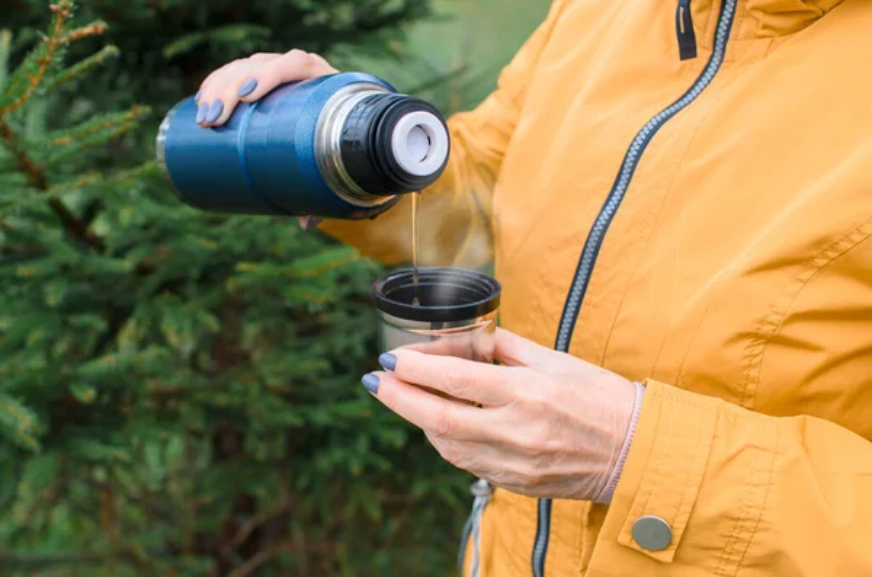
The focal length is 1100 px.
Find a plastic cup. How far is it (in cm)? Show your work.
Location: (439, 313)
Endpoints: (375, 304), (496, 319)
Apparent size = √((496 - 375)² + (319 - 304)²) = 122 px
Physical size ≈ 7.2 cm
Depth = focal length · physical size / apparent size = 1100 · 7.2 / 122 = 64.9 cm
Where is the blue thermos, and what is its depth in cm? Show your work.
Location: (308, 151)
Endpoints: (160, 160), (448, 140)
Apparent size = √((448 - 160)² + (160 - 140)²) = 289 px
Physical size ≈ 19.4 cm
Depth = focal length · physical size / apparent size = 1100 · 19.4 / 289 = 73.8 cm
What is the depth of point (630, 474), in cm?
63.5
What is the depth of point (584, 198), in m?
0.760
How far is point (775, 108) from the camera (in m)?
0.679
